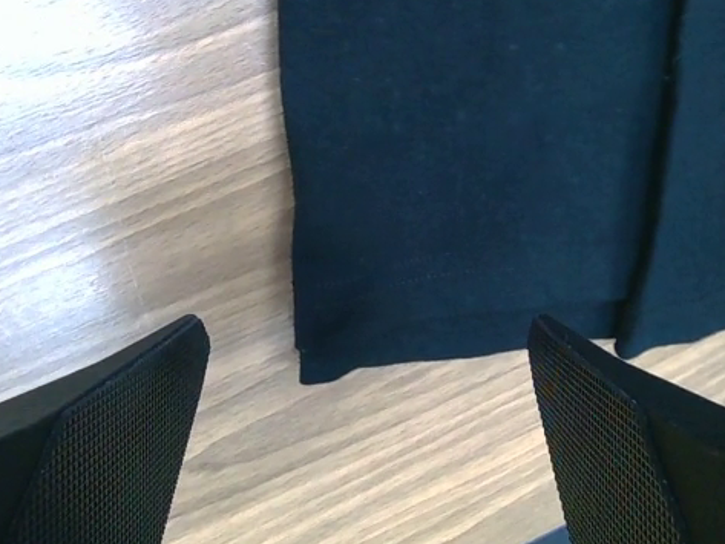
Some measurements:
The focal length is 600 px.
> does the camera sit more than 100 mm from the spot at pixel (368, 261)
Yes
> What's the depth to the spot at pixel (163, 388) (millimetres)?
It's about 125 mm away.
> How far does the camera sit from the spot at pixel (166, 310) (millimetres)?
Depth: 184 mm.
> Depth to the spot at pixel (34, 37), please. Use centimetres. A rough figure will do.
15 cm or so.
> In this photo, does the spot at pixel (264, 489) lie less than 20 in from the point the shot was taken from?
Yes
